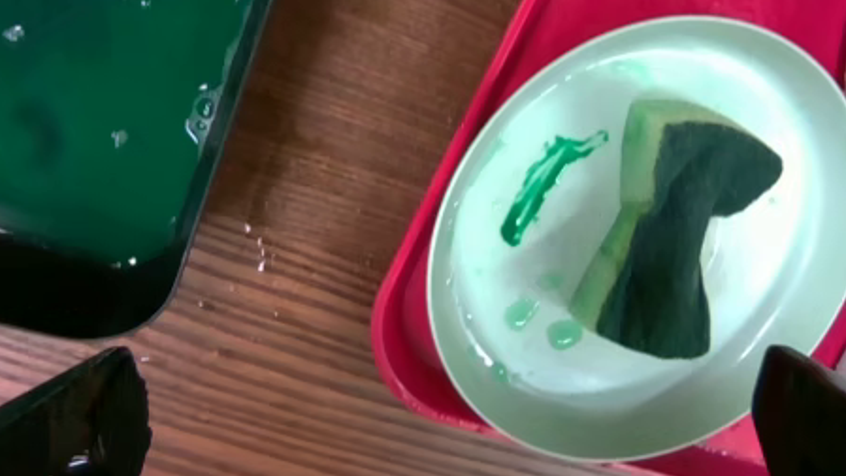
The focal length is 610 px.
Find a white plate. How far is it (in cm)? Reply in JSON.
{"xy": [598, 401], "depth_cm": 26.8}
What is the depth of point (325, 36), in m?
0.21
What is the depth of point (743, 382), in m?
0.27
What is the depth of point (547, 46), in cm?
22.4
